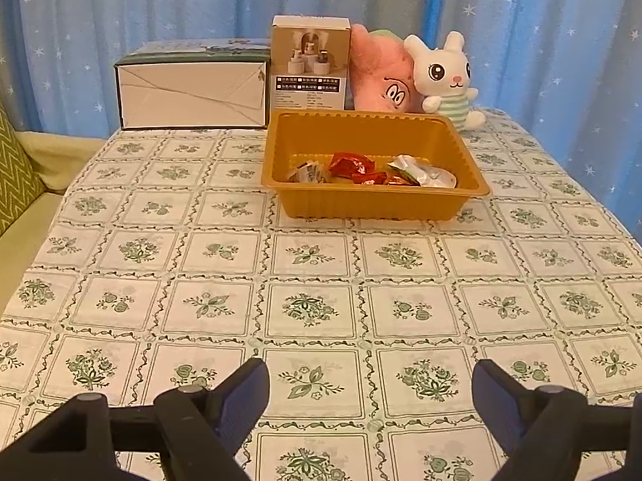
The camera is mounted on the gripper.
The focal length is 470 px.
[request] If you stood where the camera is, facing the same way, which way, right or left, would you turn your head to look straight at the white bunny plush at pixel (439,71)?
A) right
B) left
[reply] A
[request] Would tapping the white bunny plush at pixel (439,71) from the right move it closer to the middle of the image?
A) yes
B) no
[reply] A
